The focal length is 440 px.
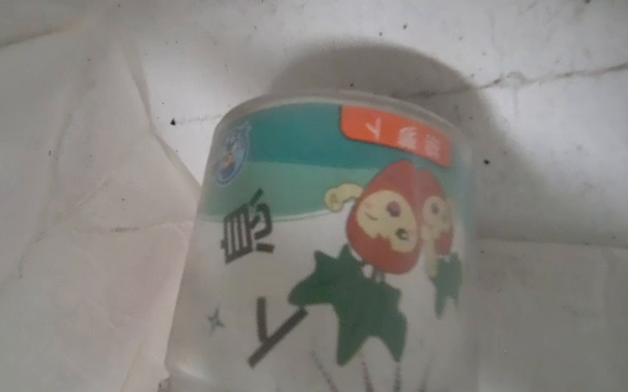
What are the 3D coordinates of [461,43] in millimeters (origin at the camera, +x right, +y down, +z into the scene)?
(42, -41, 128)

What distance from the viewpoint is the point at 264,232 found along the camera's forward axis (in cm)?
10.2

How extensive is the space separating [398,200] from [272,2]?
3.20 inches

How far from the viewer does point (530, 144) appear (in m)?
0.14

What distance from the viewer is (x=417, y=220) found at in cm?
10.6

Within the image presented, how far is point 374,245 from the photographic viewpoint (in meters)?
0.10

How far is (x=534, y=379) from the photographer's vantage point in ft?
0.46

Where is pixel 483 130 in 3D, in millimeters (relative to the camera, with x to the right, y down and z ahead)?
(51, -19, 139)

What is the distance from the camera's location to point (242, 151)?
0.11 metres

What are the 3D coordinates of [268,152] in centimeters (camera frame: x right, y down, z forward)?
(-1.2, -1.0, 10.7)

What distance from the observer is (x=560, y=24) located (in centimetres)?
11.8

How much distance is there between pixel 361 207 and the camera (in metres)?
0.10

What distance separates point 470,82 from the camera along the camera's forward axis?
0.13 meters
